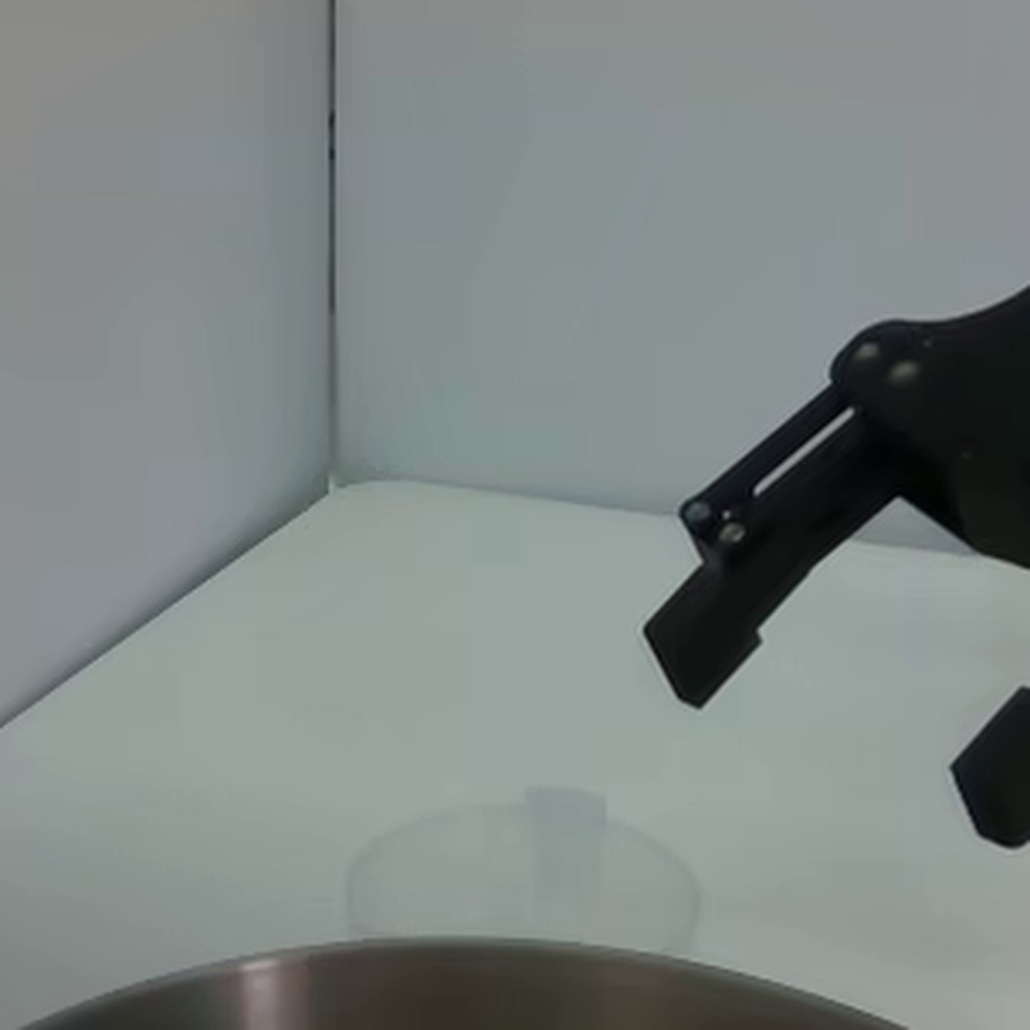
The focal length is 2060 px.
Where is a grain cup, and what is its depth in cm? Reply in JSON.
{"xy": [523, 882], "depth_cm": 56.3}
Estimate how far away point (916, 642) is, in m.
0.706
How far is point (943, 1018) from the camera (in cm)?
50.3
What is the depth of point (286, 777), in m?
0.632
